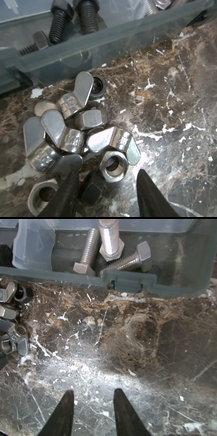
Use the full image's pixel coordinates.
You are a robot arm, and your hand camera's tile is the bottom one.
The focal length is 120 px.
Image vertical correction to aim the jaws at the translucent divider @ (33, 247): up
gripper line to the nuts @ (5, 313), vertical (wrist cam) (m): up: 0.033
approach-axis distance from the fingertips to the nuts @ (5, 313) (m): 0.082
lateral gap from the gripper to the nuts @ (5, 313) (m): left: 0.108
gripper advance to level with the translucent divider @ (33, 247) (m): 0.078
